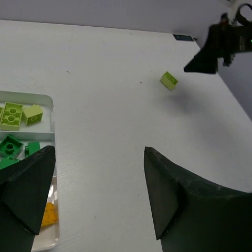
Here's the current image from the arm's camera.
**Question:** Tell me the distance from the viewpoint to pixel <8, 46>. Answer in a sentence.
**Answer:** Its depth is about 44.3 cm.

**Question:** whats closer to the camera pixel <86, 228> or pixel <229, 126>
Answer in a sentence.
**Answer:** I'd say pixel <86, 228>.

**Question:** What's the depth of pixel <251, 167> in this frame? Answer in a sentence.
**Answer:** It's roughly 62.6 cm from the lens.

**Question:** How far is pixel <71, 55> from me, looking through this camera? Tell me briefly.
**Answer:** About 51.6 cm.

